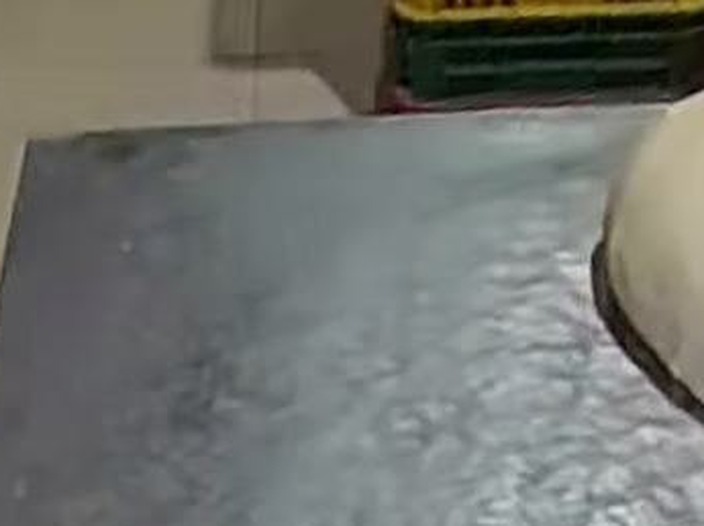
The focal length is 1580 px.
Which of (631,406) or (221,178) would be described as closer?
(631,406)

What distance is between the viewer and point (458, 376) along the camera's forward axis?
75.6 cm

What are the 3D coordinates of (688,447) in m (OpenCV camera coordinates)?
(0.155, 0.085, 0.715)

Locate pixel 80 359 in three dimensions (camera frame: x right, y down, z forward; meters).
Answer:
(-0.136, 0.049, 0.804)

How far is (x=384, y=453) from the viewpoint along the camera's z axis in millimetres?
727

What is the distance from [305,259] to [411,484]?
164mm

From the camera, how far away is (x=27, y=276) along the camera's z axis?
2.857ft

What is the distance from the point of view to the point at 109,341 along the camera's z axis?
2.644 ft

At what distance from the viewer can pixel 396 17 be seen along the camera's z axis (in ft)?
6.437

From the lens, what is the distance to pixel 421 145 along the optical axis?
2.948ft

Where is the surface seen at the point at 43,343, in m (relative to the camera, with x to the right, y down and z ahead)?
(-0.158, 0.042, 0.824)

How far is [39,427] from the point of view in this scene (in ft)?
2.532

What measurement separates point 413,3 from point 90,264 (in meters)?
1.151

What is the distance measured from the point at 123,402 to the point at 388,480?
0.469ft

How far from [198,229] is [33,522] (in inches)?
8.15

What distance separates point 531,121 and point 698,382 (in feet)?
0.826

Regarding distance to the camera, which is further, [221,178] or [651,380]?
[221,178]

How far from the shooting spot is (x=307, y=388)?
759 mm

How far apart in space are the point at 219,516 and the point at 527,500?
5.40 inches

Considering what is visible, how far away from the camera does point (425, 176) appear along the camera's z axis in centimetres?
87.1
